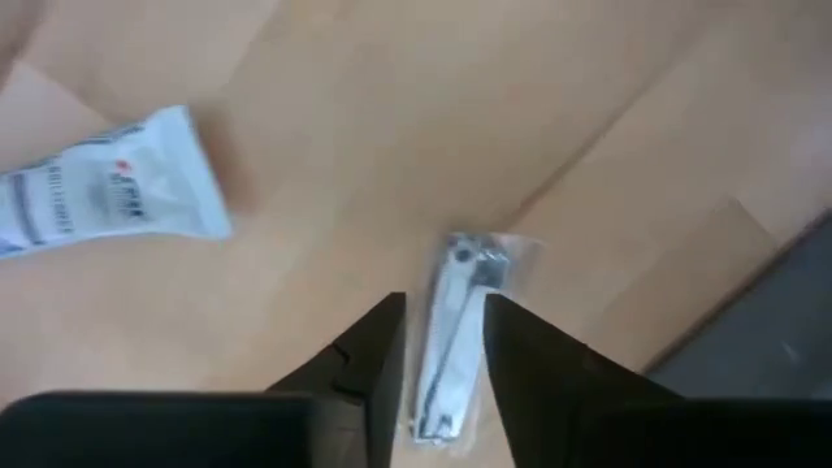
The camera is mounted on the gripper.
Before grasping the white toothpaste tube located at <102, 190>, does the gripper need to go left?
Answer:
Yes
Find the gripper-frame vertical offset from the pointing axis to the white toothpaste tube located at <102, 190>. A rough figure will do.
Answer:
Up by 3 cm
tcp to the white toothpaste tube located at <102, 190> along the approach axis, how far
A rough figure will do.
Answer:
1 cm
